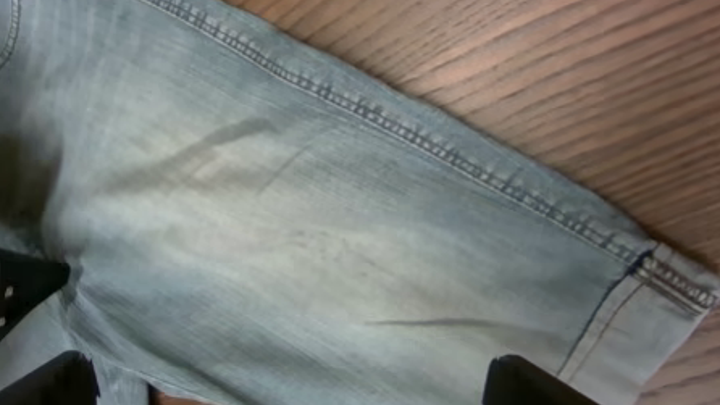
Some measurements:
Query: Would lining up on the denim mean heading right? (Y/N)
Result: Y
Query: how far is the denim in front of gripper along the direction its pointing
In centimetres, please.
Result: 19.1
